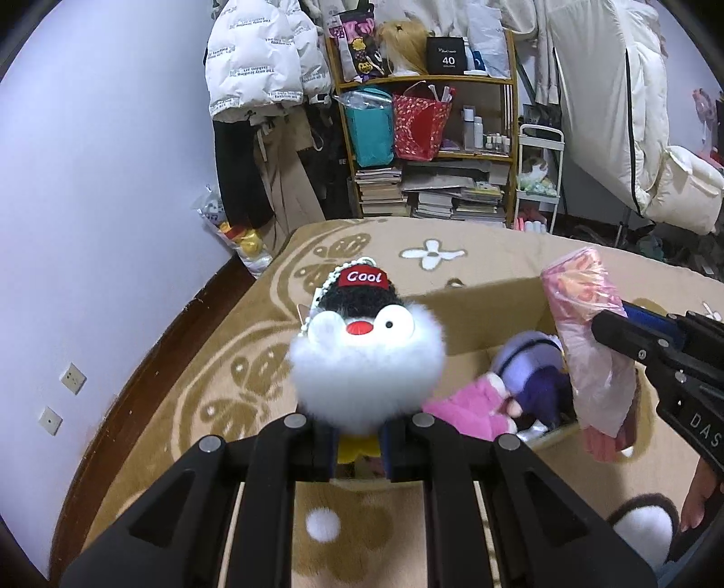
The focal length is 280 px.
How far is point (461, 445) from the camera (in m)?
0.07
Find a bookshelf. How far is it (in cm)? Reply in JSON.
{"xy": [491, 94], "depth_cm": 88.7}
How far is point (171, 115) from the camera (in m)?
0.75
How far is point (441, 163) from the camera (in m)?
1.02
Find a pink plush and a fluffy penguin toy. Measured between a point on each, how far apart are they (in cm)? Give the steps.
Pink plush: pixel (473, 409), depth ≈ 17.1 cm
Fluffy penguin toy: pixel (368, 354), depth ≈ 8.1 cm
Difference across the image ≈ 10.0 cm
Depth difference = 17.1 - 8.1 = 9.0 cm
Distance = sqrt(difference across the image^2 + depth difference^2) = sqrt(10.0^2 + 9.0^2) = 13.5 cm
